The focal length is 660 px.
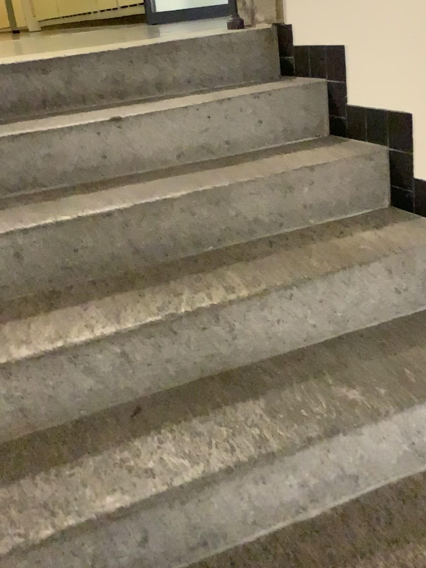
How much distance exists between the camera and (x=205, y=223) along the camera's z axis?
5.31 ft

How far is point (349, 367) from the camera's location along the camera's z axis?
1368 millimetres

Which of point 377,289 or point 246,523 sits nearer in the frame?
point 246,523

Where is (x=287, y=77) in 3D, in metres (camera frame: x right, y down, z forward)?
(0.24, -0.66, 2.11)

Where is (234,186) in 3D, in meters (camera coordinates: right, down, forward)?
(0.05, -0.24, 1.63)

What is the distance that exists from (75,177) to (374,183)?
80 cm

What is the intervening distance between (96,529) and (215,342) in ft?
1.50

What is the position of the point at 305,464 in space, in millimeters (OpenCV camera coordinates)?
(165, 319, 1182)

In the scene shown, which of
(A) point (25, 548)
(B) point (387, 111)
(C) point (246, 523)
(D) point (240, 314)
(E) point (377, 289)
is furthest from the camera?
(B) point (387, 111)

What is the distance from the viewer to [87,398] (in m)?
1.32

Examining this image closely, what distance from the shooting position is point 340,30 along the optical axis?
5.98 feet

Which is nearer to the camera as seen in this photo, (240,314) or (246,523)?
(246,523)

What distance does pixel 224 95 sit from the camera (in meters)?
1.89

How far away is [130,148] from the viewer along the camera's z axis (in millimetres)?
1791

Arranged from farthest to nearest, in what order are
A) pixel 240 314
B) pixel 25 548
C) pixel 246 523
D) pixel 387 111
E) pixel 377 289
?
pixel 387 111 > pixel 377 289 > pixel 240 314 > pixel 246 523 > pixel 25 548

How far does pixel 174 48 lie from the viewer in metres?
2.05

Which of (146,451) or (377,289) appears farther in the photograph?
(377,289)

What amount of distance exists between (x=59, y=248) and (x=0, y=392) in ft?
1.26

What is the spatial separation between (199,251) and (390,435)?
0.64 metres

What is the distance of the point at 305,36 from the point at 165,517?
148 centimetres

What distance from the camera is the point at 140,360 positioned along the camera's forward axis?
4.39 feet

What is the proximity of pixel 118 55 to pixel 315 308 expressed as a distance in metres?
1.08

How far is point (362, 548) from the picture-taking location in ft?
3.71
